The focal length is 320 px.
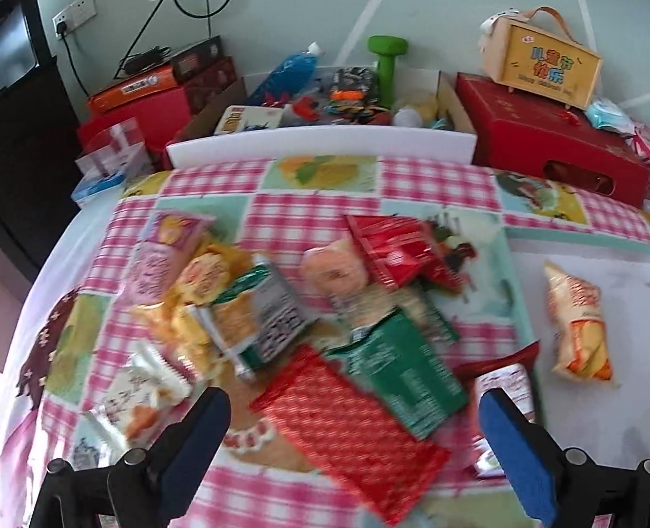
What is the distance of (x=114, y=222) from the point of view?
32.0cm

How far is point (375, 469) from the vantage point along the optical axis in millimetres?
154

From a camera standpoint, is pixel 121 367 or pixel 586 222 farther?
pixel 586 222

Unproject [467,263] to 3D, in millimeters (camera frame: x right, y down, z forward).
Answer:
(122, -2, 253)

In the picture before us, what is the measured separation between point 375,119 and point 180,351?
436 mm

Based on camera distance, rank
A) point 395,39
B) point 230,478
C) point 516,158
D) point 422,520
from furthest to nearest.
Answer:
point 395,39, point 516,158, point 230,478, point 422,520

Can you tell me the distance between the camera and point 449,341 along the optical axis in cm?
20.4

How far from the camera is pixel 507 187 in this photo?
29.9 cm

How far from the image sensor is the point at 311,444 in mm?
166

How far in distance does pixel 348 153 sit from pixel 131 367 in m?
0.32

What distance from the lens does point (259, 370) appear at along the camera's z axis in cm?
19.4

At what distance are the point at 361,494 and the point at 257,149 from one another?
37.7cm

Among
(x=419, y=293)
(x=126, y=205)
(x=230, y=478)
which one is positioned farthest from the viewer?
(x=126, y=205)

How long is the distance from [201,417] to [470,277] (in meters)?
0.23

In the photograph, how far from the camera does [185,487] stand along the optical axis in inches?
2.53

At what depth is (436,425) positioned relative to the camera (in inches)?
6.15

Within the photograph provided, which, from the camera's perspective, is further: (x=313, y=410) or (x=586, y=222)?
(x=586, y=222)

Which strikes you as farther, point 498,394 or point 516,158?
point 516,158

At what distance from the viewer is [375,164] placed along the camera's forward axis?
0.33 m

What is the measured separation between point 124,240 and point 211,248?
0.16m

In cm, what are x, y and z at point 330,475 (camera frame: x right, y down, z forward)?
(0.1, 12.3, 15.5)

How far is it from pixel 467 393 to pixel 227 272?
179 millimetres

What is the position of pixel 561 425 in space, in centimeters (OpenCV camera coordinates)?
(16.5, 10.9, 15.2)
